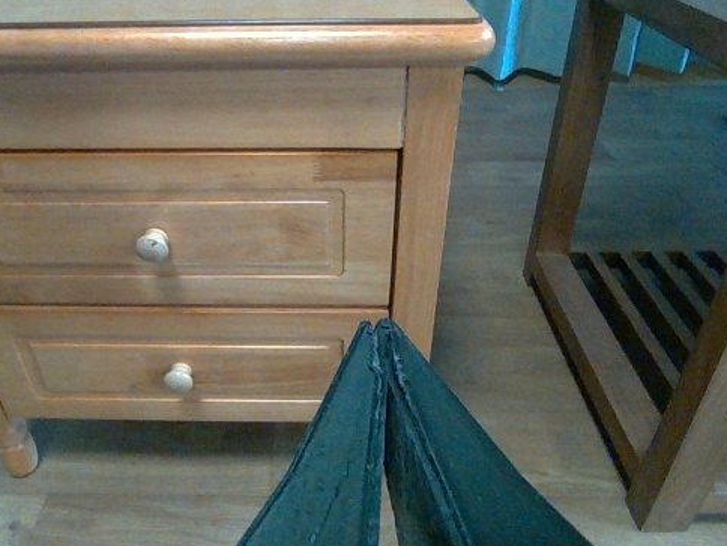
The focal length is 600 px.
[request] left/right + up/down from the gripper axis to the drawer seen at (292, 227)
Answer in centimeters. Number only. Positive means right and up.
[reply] (-2.7, -17.8)
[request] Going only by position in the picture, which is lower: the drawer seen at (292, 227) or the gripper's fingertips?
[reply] the gripper's fingertips
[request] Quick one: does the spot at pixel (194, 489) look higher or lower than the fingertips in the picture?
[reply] lower
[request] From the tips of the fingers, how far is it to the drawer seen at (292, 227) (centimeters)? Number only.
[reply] 36.1
